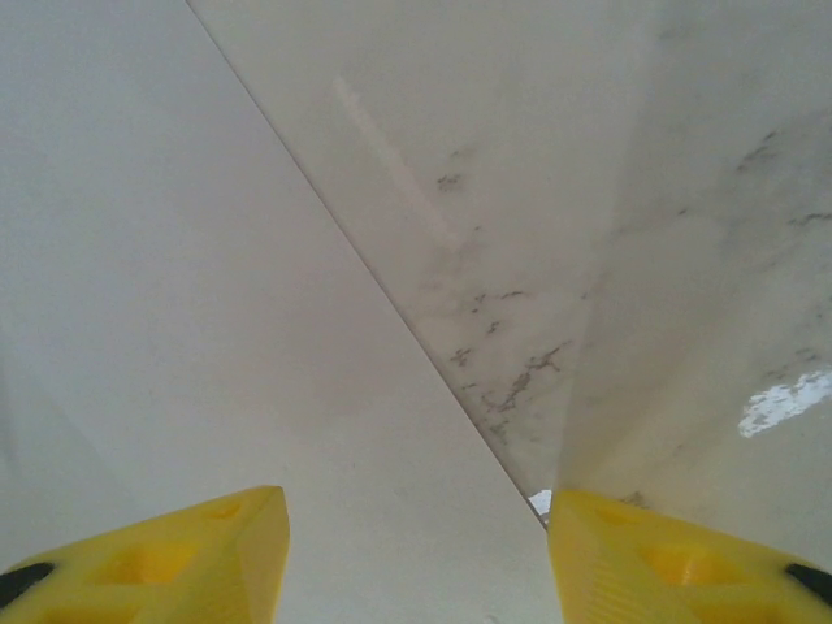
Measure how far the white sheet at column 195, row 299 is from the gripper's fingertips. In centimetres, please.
6.2 centimetres
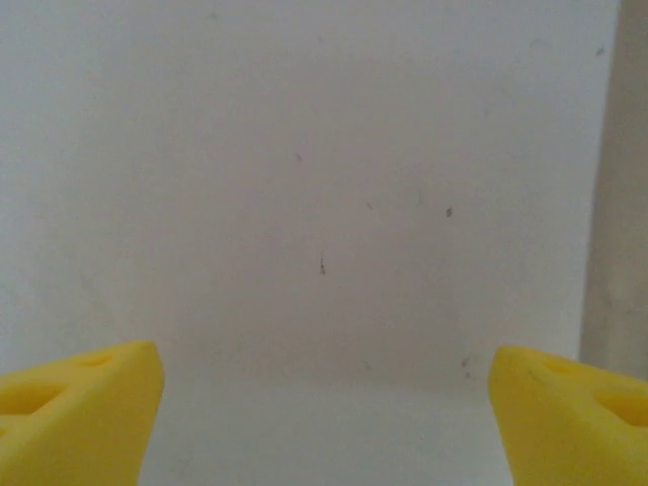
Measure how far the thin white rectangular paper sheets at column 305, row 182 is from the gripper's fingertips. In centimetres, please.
4.8 centimetres
